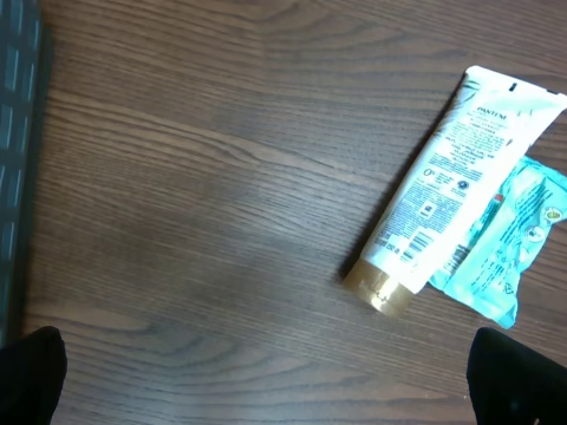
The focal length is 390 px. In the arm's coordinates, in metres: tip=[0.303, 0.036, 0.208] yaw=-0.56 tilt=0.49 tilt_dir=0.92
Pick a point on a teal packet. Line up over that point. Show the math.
Teal packet: at (512, 241)
Going straight down, the gripper lands at: (245, 263)
Offset right in the image ≈ 0.196 m
Offset up in the image ≈ 0.022 m
Image right, in the arm's axes = (cos(yaw), sin(yaw)) = (cos(-0.56), sin(-0.56)) = (0.847, -0.531)
Image up, in the arm's axes = (-sin(yaw), cos(yaw)) = (0.531, 0.847)
Move = offset right × image right + offset up × image up = 0.196 × (0.847, -0.531) + 0.022 × (0.531, 0.847) = (0.178, -0.085) m
New position = tip + move = (0.303, 0.036) + (0.178, -0.085) = (0.481, -0.049) m
Length of the move = √(0.178² + (-0.085)²) = 0.197 m
Lined up already (within 0.02 m)? 0.197 ≥ 0.02, so no
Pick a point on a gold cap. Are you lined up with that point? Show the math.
Gold cap: at (379, 287)
Going straight down, the gripper lands at: (245, 263)
Offset right in the image ≈ 0.095 m
Offset up in the image ≈ -0.012 m
Image right, in the arm's axes = (cos(yaw), sin(yaw)) = (cos(-0.56), sin(-0.56)) = (0.847, -0.531)
Image up, in the arm's axes = (-sin(yaw), cos(yaw)) = (0.531, 0.847)
Move = offset right × image right + offset up × image up = 0.095 × (0.847, -0.531) + (-0.012) × (0.531, 0.847) = (0.074, -0.061) m
New position = tip + move = (0.303, 0.036) + (0.074, -0.061) = (0.377, -0.025) m
Length of the move = √(0.074² + (-0.061)²) = 0.096 m
Lined up (within 0.02 m)? 0.096 ≥ 0.02, so no
